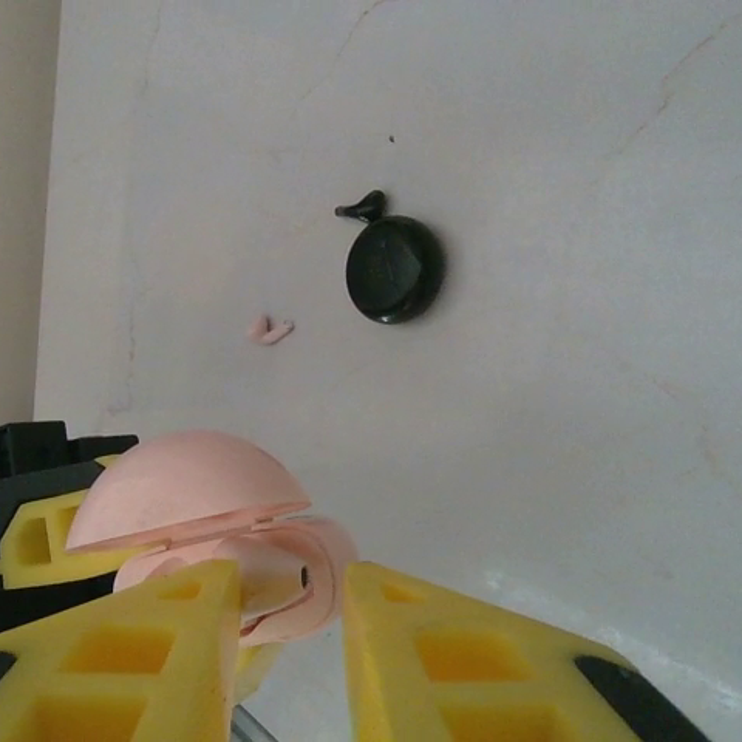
The round black puck at [394, 268] is on the left or the right of the end effector?
Answer:
Right
The earbud at [302, 577], left or right of the fingertips, and how much?
Answer:
0.2 cm to the right
Looking at this photo, what's the depth of the round black puck at [394, 268]?
Answer:
26.9 cm
How far ahead of the fingertips, along the gripper's axis, is the earbud at [302, 577]?
Answer:
0.9 cm
